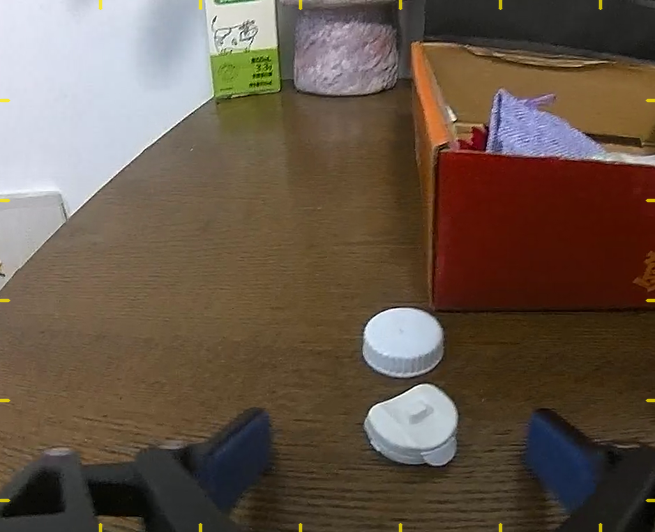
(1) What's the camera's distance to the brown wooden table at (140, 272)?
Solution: 26.2 cm
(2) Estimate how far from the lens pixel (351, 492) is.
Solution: 14.8 cm
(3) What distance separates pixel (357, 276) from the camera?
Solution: 24.3 cm
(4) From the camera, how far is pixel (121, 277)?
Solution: 25.9 cm
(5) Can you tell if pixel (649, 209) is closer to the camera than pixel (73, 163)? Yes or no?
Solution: yes
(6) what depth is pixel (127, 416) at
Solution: 18.0 cm
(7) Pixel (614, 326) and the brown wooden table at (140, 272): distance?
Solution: 23.0 cm
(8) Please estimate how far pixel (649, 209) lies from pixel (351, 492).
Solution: 14.8 cm
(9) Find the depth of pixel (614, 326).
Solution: 19.4 cm
